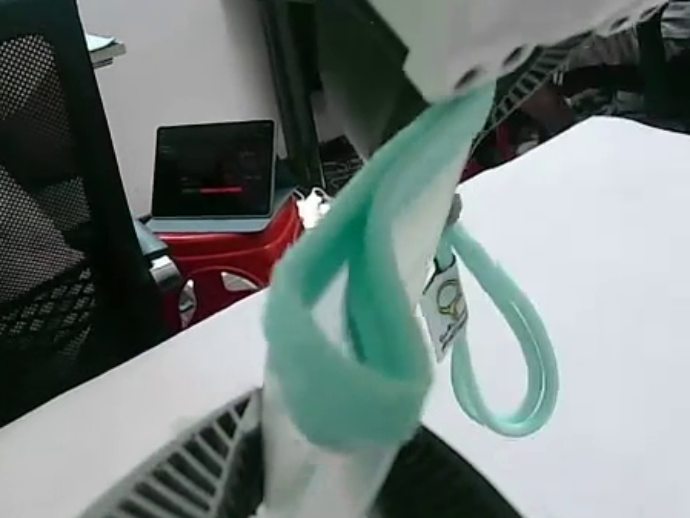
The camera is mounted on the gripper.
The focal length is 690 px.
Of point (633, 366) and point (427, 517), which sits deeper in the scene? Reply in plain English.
Point (633, 366), it's more distant.

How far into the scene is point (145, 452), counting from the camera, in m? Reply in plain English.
0.364m.

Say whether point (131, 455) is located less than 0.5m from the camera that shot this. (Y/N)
Y

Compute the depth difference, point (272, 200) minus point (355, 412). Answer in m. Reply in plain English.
Roughly 1.286m.

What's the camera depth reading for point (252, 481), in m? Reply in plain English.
0.109m or so.

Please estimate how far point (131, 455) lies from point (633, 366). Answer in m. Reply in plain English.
Estimated: 0.272m.

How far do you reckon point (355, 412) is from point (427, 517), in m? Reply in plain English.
My estimate is 0.017m.

